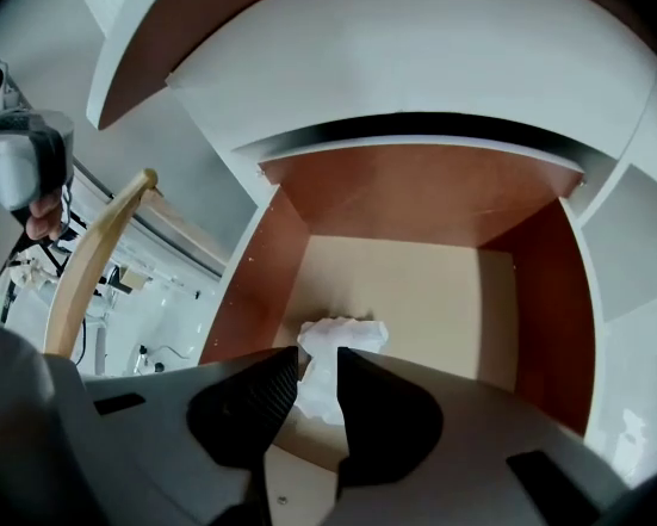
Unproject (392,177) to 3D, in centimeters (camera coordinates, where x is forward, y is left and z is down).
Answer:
(14.1, -5.5, -7.3)

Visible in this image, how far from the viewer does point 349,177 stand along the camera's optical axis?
0.153 m

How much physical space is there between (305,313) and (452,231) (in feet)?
0.635

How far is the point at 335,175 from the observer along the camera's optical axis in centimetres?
15.5

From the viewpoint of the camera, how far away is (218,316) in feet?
0.425

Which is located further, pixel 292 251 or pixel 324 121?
pixel 292 251

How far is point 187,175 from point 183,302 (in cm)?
91.0

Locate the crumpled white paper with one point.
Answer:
(340, 339)

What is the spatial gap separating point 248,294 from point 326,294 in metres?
0.094

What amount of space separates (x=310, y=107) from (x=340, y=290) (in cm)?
18.1

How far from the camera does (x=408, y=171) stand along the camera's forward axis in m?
0.131

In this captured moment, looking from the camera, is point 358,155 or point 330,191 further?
point 330,191

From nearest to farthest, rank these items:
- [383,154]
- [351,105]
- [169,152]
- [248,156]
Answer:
[351,105] < [383,154] < [248,156] < [169,152]

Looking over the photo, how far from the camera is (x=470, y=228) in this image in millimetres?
165

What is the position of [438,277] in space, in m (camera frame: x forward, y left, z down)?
(0.191, -0.126, 0.017)

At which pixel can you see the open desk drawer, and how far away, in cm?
(253, 276), 16.3 cm

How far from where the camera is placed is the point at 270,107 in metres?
0.089

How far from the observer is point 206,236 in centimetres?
27.0

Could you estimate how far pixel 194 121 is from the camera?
0.098 meters
